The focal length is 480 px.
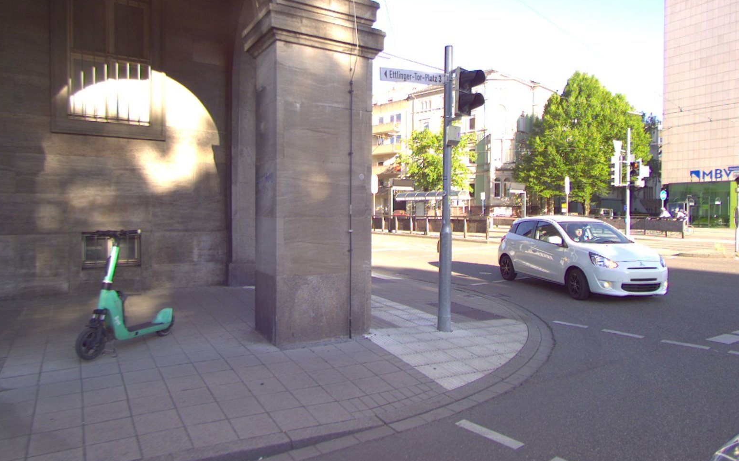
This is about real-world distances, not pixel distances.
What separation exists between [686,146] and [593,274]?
47248 mm

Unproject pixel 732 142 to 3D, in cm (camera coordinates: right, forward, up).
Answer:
(3239, 4374, 761)

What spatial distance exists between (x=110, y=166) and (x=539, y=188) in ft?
155

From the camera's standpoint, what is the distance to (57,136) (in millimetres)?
6691

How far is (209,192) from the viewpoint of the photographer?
7.90m

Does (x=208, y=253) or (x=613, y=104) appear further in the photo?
(x=613, y=104)

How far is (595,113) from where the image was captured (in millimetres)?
47172

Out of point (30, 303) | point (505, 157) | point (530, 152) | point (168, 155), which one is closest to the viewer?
point (30, 303)

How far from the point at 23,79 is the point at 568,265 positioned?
947 centimetres

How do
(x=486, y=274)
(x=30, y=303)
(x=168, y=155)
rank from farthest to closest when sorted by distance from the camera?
(x=486, y=274) > (x=168, y=155) > (x=30, y=303)

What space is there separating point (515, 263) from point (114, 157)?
838cm

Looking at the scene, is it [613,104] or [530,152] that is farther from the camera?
[530,152]

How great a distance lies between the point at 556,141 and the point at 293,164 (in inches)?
1815

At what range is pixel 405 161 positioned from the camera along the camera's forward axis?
55.3 m

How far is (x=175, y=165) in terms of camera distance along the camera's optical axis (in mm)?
7589

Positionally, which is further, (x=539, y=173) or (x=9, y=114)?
(x=539, y=173)

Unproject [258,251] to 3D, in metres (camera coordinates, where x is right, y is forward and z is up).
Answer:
(-1.29, 5.49, -0.23)

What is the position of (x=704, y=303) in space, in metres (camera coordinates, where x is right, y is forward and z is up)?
(5.59, 8.23, -1.17)

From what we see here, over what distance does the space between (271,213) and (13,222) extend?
4.15m

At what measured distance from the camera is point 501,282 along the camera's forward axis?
10.7 meters

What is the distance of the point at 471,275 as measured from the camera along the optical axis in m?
11.8

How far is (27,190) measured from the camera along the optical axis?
654 centimetres

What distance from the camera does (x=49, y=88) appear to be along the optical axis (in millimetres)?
6602
